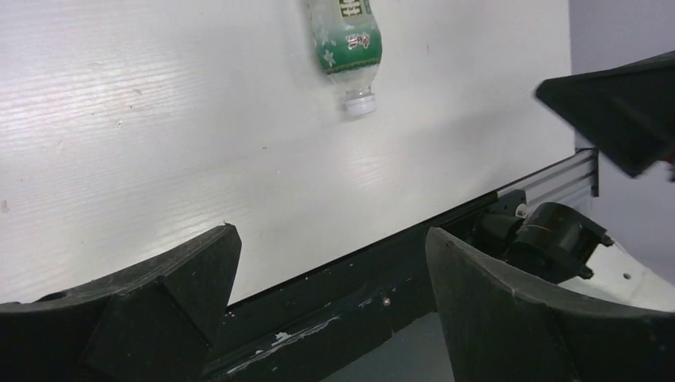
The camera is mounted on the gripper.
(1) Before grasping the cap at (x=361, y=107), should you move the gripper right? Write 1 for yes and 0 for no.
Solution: 1
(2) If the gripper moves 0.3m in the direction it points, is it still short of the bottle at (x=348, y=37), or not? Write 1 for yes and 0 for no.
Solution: 0
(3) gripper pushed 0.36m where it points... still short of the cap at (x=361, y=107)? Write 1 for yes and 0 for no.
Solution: 0
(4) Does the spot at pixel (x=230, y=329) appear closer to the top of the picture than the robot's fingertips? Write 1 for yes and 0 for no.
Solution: 0
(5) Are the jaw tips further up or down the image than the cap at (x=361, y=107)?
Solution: down
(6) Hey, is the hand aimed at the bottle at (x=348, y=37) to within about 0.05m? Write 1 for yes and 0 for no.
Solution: 1
